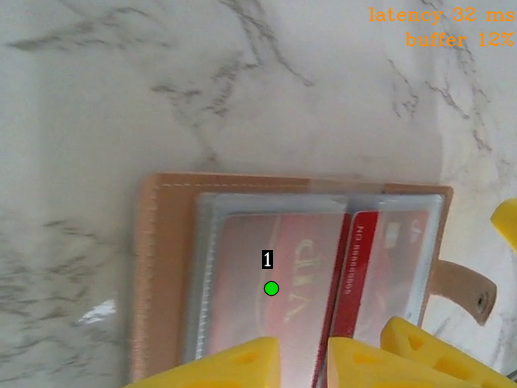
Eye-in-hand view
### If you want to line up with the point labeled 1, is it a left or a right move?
left

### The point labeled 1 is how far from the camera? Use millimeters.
131 millimeters

